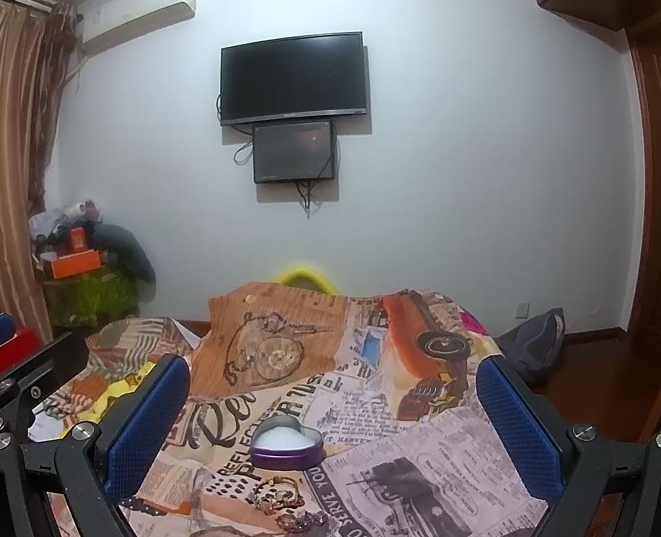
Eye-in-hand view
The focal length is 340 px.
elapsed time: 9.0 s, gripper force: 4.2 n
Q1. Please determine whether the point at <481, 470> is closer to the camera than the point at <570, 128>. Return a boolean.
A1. True

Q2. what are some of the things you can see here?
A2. wall-mounted screen, curtain, bed cover, purple tin, jewelry, dark bag

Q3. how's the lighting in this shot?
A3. a bit dim, but clear enough

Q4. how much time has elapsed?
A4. 9.0 s

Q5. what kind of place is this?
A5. it looks like a bedroom with pale walls and a bed in front.

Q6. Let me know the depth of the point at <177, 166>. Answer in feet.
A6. 5.4 feet.

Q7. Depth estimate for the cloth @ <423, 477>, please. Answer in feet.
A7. 1.2 feet.

